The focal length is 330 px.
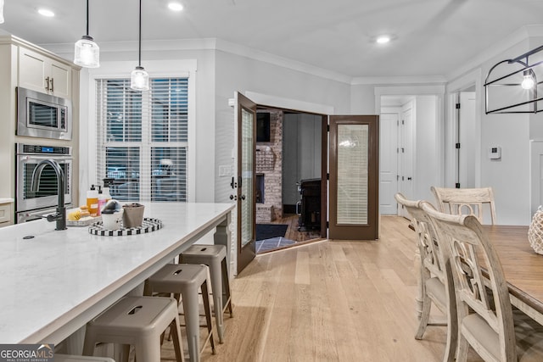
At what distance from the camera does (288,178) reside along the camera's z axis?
318 inches

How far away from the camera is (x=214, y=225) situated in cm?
215

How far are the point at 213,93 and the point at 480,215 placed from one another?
2946mm

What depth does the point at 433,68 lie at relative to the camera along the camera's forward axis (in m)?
4.85

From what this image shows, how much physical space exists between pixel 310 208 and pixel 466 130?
2.81 meters

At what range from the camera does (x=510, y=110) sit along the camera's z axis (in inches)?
144

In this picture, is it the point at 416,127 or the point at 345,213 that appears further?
the point at 416,127

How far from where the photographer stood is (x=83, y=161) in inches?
154

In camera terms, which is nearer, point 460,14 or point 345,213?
point 460,14

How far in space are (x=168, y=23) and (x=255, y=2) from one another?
103 centimetres

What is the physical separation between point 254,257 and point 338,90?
2.90 meters

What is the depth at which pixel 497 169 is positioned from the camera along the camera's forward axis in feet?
13.0

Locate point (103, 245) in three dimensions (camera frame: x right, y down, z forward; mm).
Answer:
(-663, 255, 1304)

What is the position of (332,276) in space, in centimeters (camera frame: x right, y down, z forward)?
(63, 100, 343)

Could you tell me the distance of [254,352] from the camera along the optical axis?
6.64ft

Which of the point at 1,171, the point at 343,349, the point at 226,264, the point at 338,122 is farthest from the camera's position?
the point at 338,122

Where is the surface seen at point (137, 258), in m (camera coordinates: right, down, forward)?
(-0.46, 0.26, 1.13)

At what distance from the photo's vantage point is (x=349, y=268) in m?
3.72

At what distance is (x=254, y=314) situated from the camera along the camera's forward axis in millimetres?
2551

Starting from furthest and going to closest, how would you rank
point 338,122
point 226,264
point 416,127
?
point 416,127 → point 338,122 → point 226,264

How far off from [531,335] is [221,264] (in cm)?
181

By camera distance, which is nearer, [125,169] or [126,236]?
[126,236]

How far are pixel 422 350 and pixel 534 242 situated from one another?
3.08 ft
